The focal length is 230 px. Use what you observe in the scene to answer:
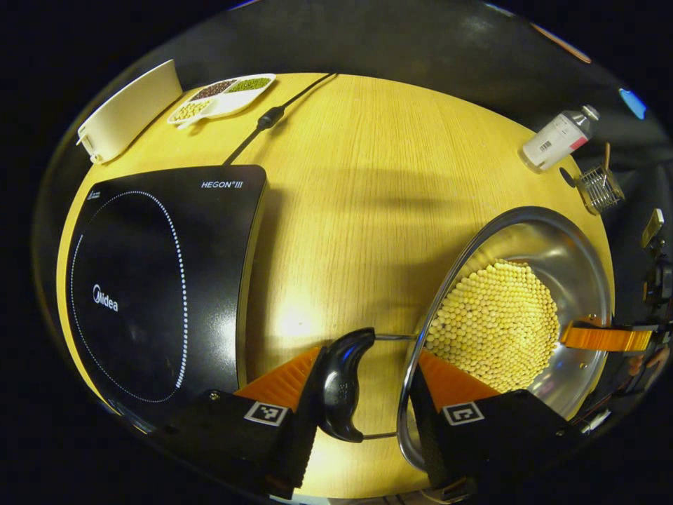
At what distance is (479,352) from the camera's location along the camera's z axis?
0.149 metres

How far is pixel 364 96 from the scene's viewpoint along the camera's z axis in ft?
0.804

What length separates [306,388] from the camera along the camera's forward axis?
0.094 metres

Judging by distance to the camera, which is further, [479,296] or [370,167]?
[370,167]

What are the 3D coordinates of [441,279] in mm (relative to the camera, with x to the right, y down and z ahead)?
(89, 26, 174)

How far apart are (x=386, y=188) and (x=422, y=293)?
0.369 ft

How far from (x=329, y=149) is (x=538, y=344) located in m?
0.328

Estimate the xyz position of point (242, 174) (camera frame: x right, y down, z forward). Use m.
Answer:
(-0.069, -0.062, 0.142)

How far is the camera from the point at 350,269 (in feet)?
0.566

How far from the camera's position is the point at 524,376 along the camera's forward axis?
0.132 meters

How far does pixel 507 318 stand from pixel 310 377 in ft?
0.611

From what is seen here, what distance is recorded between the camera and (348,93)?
0.245 meters

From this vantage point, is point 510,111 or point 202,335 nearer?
point 202,335

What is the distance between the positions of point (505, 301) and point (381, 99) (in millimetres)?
332

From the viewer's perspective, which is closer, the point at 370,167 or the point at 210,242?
the point at 210,242

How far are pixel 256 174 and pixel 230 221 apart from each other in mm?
42

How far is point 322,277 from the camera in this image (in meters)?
0.170

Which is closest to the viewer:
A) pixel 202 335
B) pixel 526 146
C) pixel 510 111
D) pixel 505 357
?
pixel 202 335

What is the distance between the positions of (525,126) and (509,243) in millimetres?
404

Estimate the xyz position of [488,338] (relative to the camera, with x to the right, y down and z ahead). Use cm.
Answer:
(13.5, 8.9, 15.3)

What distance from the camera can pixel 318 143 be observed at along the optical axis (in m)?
0.211

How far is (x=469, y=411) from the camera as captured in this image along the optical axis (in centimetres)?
5.3

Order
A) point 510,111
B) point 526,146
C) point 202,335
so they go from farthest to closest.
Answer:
point 510,111, point 526,146, point 202,335
